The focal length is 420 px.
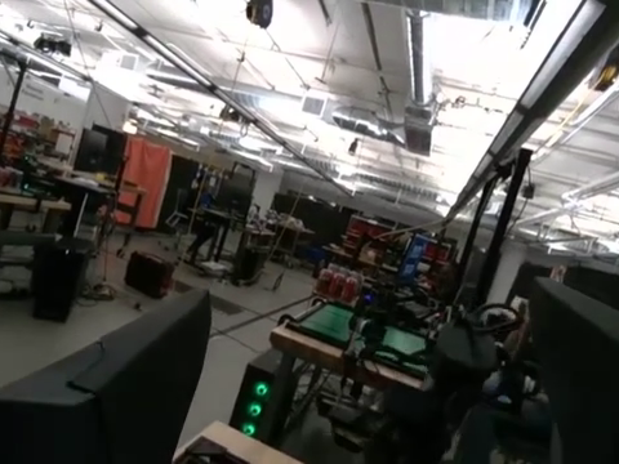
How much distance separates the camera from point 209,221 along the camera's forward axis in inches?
236.97

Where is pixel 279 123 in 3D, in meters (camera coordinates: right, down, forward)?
(-0.425, -1.524, 5.862)

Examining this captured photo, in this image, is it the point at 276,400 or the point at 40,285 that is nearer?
the point at 276,400

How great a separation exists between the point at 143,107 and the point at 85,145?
6.273 feet

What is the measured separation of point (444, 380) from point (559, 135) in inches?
172.20

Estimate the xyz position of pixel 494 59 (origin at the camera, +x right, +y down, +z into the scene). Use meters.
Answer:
(1.497, -1.393, 3.389)

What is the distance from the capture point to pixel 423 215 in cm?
557.4

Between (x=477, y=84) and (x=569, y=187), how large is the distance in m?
2.239

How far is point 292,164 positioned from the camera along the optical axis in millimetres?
5942

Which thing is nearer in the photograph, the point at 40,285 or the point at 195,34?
the point at 40,285

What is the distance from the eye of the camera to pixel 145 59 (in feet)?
18.163

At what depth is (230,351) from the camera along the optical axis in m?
3.759

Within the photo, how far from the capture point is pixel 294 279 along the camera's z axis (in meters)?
6.777

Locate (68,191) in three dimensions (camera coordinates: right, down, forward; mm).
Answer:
(-2228, -376, 3824)

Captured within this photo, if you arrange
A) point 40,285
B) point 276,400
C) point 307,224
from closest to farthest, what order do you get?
point 276,400
point 40,285
point 307,224

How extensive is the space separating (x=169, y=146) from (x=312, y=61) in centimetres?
253.7

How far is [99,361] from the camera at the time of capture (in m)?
0.065

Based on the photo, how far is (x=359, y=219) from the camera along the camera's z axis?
19.100 feet

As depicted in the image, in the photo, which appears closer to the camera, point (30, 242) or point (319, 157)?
point (30, 242)

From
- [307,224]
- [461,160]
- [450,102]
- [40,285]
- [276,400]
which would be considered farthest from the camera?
[307,224]

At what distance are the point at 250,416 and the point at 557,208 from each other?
4518 mm

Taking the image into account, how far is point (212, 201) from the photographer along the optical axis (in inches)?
235.92

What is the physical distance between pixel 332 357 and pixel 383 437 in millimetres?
1320
